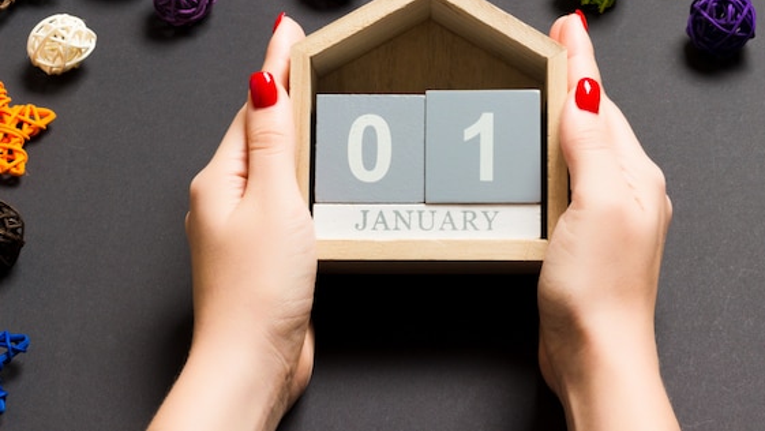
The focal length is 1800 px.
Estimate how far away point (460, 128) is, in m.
0.769
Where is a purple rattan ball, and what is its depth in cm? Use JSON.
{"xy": [722, 22], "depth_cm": 84.5}
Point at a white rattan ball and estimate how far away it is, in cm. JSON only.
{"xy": [60, 44], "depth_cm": 85.9}
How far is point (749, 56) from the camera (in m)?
0.868
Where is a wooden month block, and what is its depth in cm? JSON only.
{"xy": [426, 223], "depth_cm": 76.3}
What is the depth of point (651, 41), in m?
0.872
